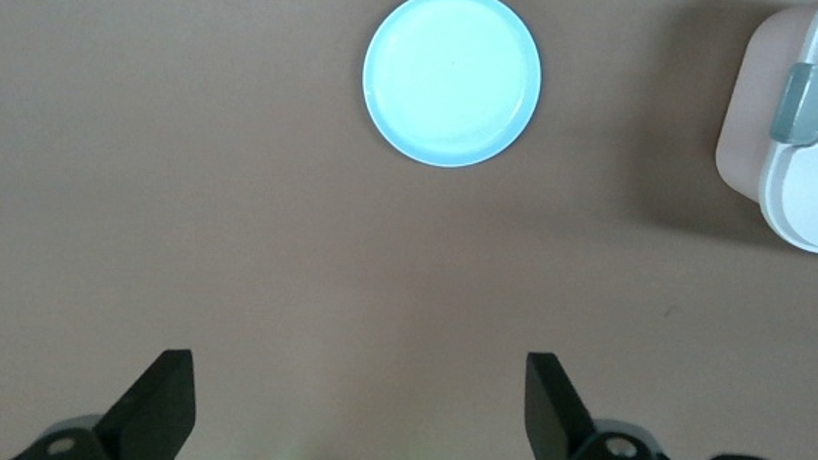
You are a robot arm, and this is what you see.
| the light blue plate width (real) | 18.6 cm |
